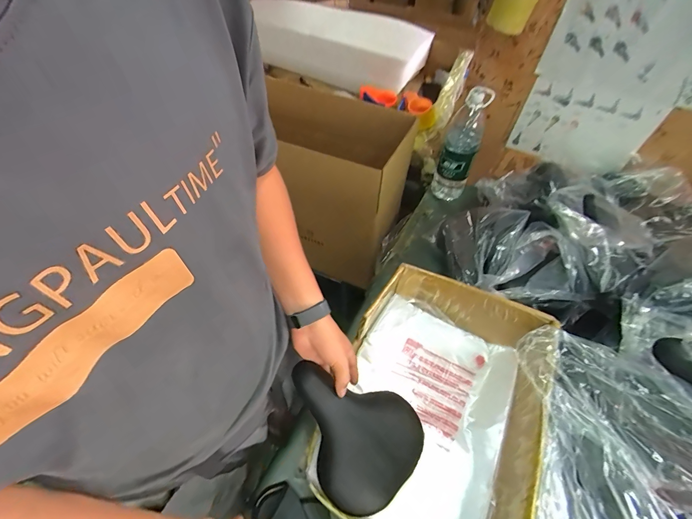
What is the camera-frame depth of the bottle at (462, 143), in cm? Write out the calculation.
Edge pixels: (480, 86), (442, 200)
True span across the line of sight: about 35.7 cm
Span in the image = sqrt((480 - 442)^2 + (200 - 86)^2) = 120 px
Focal length: about 330 px
Distance = focal length * true span / span in the image = 330 * 35.7 / 120 = 98.2 cm
